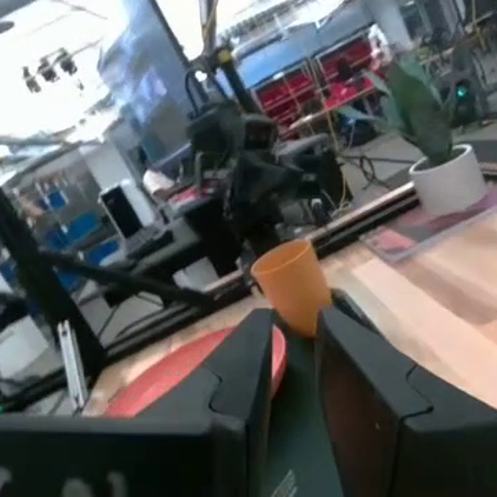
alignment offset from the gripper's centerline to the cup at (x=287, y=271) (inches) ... 1 to the right, 6 down
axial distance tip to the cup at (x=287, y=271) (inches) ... 15
